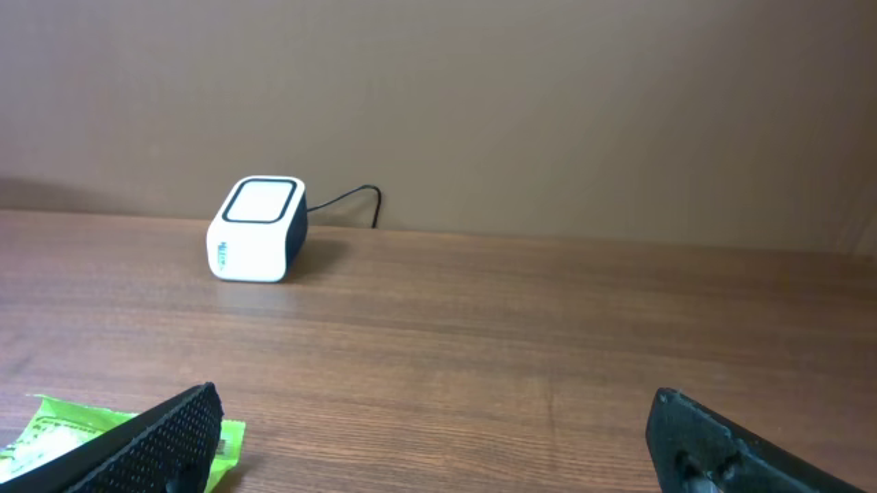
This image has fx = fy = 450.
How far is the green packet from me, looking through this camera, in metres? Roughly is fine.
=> From the lens, the green packet is about 0.28 meters away.
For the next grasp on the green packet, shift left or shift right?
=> For alignment with the green packet, the direction of travel is left.
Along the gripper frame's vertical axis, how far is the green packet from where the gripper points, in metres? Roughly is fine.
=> In gripper coordinates, the vertical delta from the gripper's pointing axis to the green packet is 0.15 meters down.
